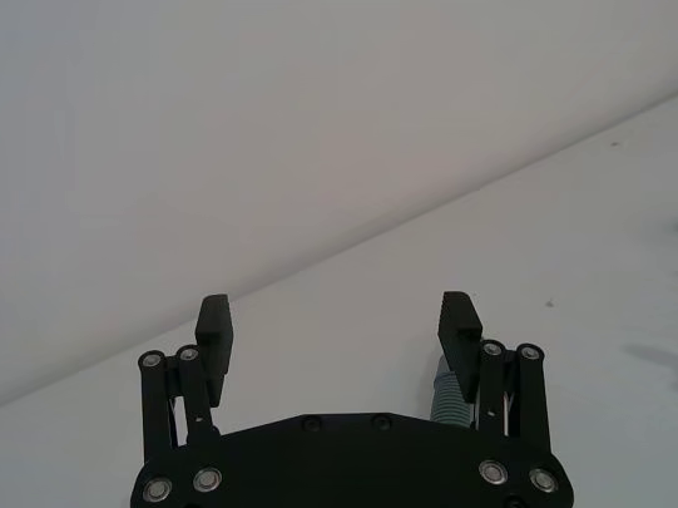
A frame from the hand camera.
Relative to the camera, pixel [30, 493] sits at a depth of 235 millimetres.
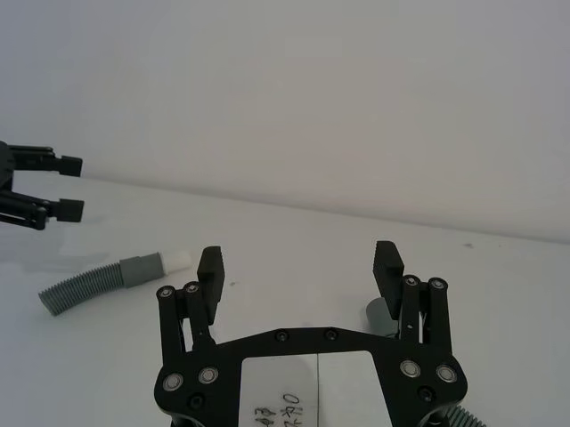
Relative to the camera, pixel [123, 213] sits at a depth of 431 millimetres.
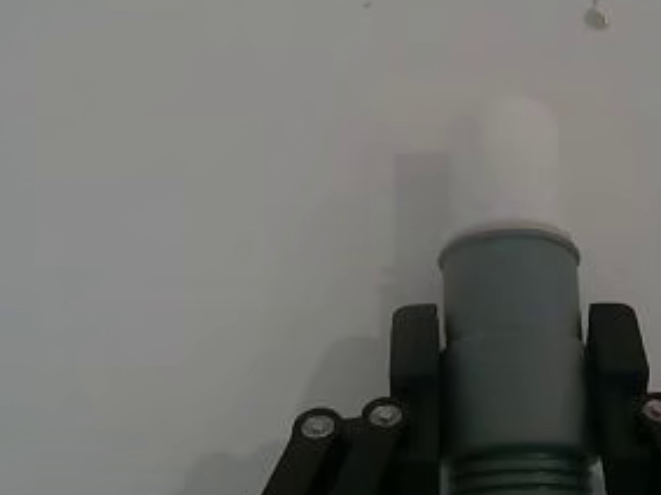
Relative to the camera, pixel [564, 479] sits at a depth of 144 millimetres.
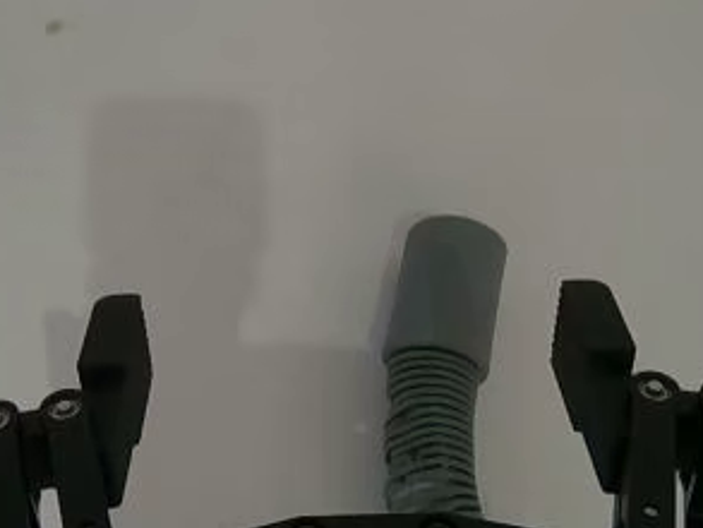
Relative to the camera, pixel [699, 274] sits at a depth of 291 millimetres.
